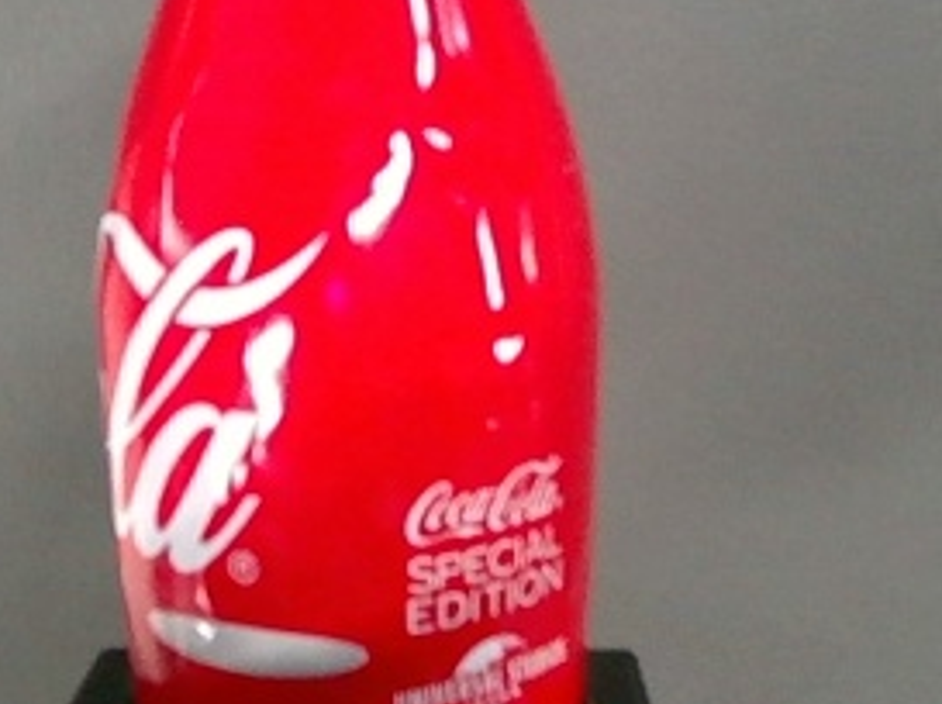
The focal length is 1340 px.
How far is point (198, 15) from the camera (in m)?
0.117
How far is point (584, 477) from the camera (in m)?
0.131
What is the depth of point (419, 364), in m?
0.111
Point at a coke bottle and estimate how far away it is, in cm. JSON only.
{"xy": [343, 277], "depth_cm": 10.9}
